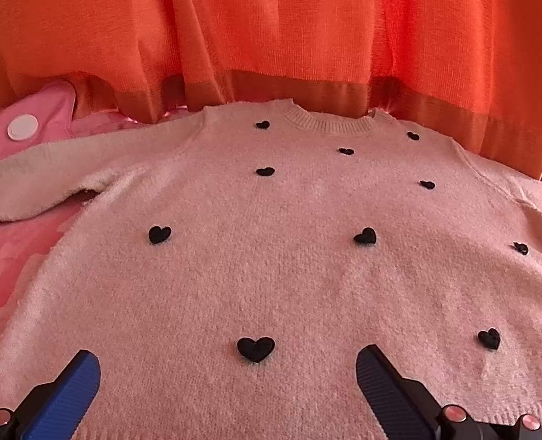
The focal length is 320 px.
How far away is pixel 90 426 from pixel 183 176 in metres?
0.253

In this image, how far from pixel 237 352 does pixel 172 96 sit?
45.0 cm

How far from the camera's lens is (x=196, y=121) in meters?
0.441

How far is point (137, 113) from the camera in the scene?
1.511ft

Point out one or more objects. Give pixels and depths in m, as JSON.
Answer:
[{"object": "white snap", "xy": [22, 130], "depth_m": 0.354}, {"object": "small pale pink knit sweater", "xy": [278, 283], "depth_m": 0.192}]

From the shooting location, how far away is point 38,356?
5.46 inches

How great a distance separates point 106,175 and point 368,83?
1.295ft

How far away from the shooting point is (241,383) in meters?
0.137

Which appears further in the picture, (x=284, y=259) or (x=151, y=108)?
(x=151, y=108)

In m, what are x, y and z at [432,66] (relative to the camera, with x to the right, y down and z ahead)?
(0.220, -0.209, 0.348)

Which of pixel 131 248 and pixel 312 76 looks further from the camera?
pixel 312 76

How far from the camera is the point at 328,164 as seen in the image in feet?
1.082

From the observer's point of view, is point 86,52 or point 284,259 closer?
point 284,259

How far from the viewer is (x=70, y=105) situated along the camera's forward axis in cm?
39.7

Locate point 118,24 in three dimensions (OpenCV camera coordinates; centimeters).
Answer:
(-18.9, -27.6, 33.3)

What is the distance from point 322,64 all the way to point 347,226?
304mm

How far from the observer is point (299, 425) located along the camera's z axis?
11.9 cm

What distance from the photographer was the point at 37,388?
2.45 inches
